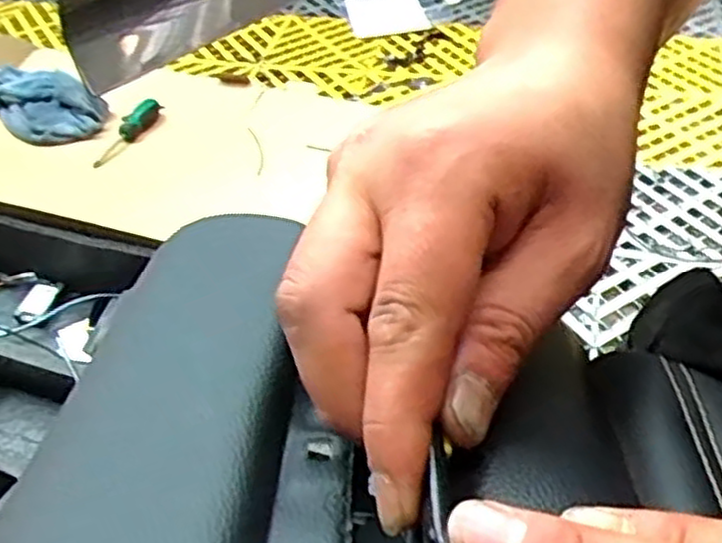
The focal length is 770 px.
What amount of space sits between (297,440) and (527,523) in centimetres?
7.7

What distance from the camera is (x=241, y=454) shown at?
7.55 inches

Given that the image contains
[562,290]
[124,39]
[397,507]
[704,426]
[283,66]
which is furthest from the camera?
[283,66]

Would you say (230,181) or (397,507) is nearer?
(397,507)

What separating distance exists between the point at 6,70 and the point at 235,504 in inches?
53.94

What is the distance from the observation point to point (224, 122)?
1.233m

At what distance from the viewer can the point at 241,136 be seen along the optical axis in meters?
1.233

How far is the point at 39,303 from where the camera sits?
3.125 ft

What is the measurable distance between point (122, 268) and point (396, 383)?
2.460 ft

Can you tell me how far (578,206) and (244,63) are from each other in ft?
4.200

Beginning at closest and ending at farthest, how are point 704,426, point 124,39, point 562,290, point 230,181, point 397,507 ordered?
point 397,507
point 562,290
point 704,426
point 124,39
point 230,181

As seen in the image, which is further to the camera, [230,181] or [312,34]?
[312,34]

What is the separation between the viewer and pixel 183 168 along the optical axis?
121.6cm

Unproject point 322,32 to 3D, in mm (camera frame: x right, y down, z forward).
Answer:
(-73, -451, 1450)

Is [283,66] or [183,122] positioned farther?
[283,66]

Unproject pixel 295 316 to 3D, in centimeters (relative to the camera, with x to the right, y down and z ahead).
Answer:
(-1.6, 1.1, 19.1)

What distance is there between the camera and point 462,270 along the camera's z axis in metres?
0.185

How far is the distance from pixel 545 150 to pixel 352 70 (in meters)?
1.196

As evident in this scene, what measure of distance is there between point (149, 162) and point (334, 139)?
29.7 cm

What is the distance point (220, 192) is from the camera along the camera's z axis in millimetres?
1230

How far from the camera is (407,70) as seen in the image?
1322 millimetres

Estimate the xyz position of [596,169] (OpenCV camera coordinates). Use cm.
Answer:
(6.4, -2.8, 20.9)

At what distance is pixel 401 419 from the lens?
7.03 inches
